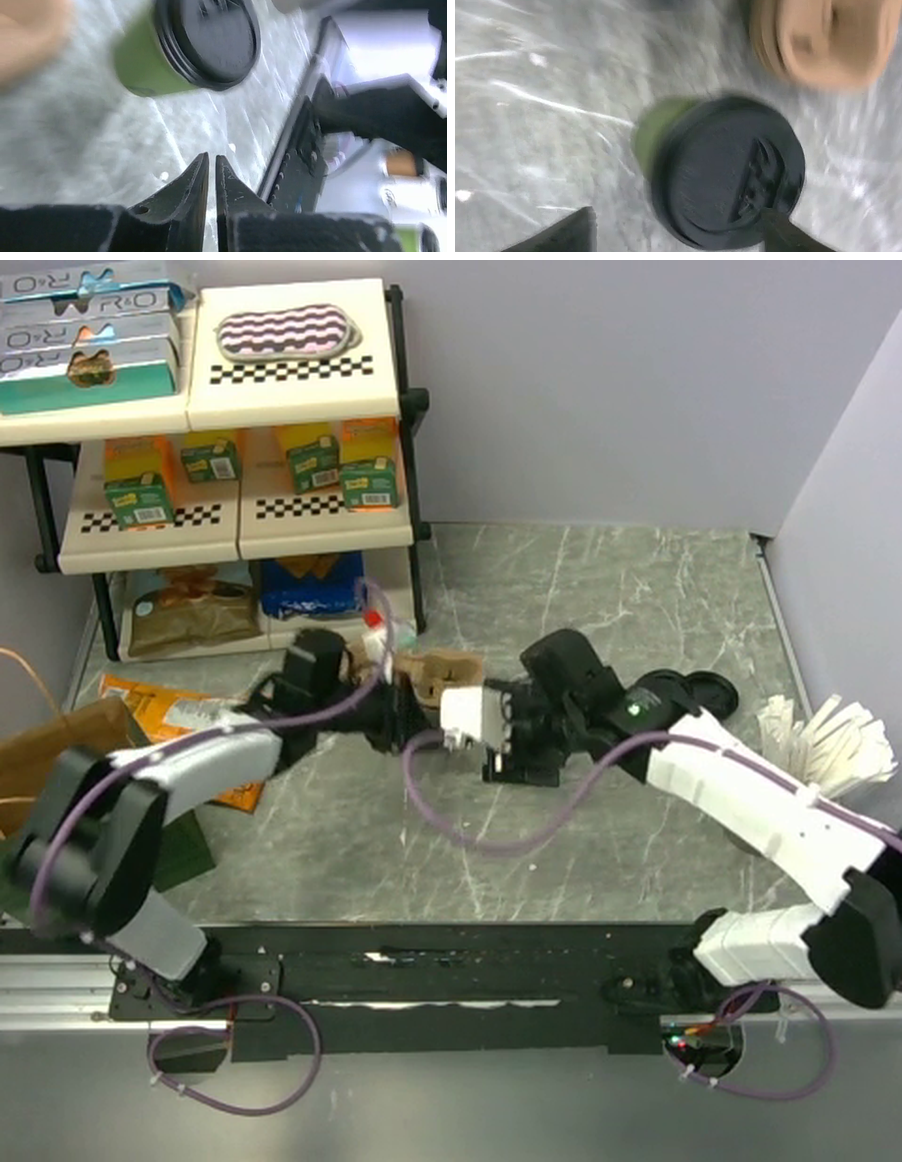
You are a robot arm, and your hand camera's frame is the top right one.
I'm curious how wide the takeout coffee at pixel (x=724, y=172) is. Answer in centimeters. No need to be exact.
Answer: Around 9 centimeters across.
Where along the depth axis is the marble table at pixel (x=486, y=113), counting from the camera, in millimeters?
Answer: It's about 256 millimeters away.
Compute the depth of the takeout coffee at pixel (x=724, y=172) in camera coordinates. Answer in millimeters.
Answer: 200 millimeters, roughly.
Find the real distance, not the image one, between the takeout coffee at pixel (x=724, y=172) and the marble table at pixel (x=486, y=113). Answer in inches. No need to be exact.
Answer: It's about 7 inches.
